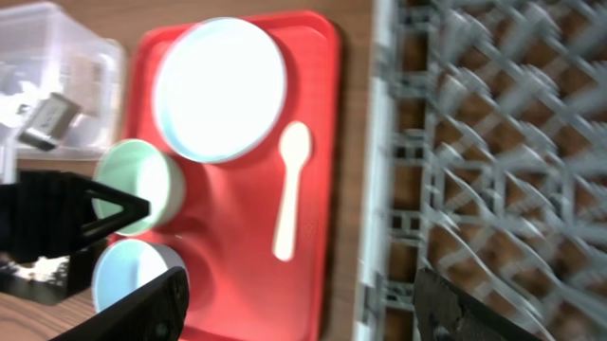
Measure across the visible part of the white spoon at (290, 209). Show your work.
Physical span ≈ 16.0 cm
Edge pixels: (287, 261), (297, 121)
Apparent span = √((297 - 287)² + (261 - 121)²) = 140 px
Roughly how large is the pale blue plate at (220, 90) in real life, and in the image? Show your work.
Physical span ≈ 18.3 cm
Edge pixels: (219, 18), (219, 162)
Apparent span = 162 - 18 = 144 px
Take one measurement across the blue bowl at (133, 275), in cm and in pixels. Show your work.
Physical span ≈ 11.4 cm
Edge pixels: (92, 283), (173, 250)
Apparent span = √((173 - 92)² + (283 - 250)²) = 87 px
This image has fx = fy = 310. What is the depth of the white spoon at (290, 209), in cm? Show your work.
Depth = focal length × physical span / apparent span = 310 × 16.0 / 140 = 35.4 cm
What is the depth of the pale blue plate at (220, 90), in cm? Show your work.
Depth = focal length × physical span / apparent span = 310 × 18.3 / 144 = 39.4 cm
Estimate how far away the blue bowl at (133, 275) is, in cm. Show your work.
Depth = focal length × physical span / apparent span = 310 × 11.4 / 87 = 40.6 cm
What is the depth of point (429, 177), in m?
0.30
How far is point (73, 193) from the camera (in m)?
0.24
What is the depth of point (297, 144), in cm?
35.4
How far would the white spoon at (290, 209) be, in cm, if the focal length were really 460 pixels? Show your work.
Depth = focal length × physical span / apparent span = 460 × 16.0 / 140 = 52.6 cm
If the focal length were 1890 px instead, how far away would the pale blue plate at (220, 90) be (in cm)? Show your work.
Depth = focal length × physical span / apparent span = 1890 × 18.3 / 144 = 240.2 cm
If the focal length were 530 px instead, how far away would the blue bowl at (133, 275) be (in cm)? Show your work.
Depth = focal length × physical span / apparent span = 530 × 11.4 / 87 = 69.4 cm
